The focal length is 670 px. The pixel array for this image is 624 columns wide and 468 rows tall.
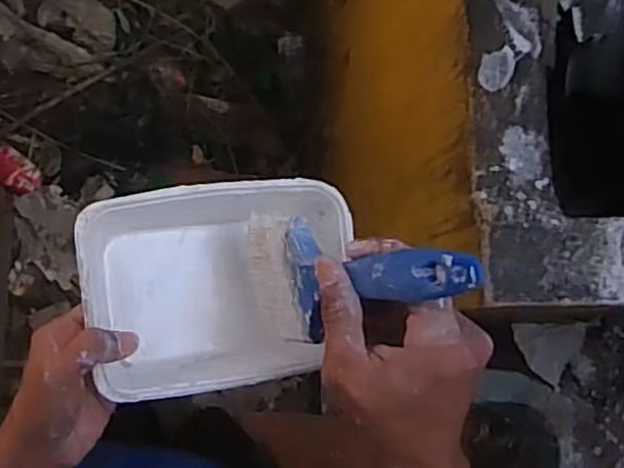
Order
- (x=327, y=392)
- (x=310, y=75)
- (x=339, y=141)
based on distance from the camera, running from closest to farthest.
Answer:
(x=327, y=392) → (x=339, y=141) → (x=310, y=75)

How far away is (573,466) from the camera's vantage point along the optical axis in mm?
1504

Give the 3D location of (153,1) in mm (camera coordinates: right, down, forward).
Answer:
(-341, -489, 1464)

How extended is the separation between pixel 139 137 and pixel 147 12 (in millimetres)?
270

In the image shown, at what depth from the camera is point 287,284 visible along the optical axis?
40.0cm

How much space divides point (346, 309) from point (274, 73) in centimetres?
123.4

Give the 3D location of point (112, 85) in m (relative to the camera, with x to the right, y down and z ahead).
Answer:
(-0.399, -0.294, 1.345)

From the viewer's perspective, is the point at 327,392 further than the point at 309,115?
No

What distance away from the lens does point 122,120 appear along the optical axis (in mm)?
1320

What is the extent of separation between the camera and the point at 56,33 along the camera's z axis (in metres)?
1.40

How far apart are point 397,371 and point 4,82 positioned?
131.3cm

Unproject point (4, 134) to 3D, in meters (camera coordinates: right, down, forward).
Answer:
(-0.631, -0.204, 1.347)

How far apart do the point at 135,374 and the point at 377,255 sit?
18.9 centimetres

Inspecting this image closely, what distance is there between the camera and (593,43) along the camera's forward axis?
1.03m

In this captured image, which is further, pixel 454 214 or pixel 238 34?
pixel 238 34

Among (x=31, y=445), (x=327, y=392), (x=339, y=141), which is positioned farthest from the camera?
(x=339, y=141)

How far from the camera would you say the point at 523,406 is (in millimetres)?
1480

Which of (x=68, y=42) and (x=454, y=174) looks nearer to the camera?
(x=454, y=174)

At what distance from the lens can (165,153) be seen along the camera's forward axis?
140.4 cm

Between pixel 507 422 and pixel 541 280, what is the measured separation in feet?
2.80

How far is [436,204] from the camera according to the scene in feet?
2.83

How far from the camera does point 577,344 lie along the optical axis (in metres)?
1.52

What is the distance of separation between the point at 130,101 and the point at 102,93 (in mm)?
69
